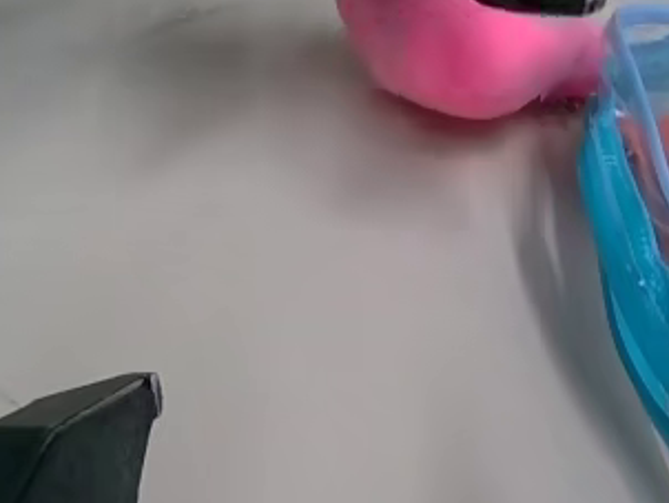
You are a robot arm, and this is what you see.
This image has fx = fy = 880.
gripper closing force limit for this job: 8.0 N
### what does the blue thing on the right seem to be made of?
translucent plastic

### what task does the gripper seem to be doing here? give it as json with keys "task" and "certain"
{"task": "possibly picking up the pink object or moving it to or from the blue container", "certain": false}

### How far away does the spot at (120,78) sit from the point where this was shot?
~12.0 in

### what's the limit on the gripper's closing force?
the closing force limit is 8.0 N.

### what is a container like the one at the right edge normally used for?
it's normally used for holding or storing things.

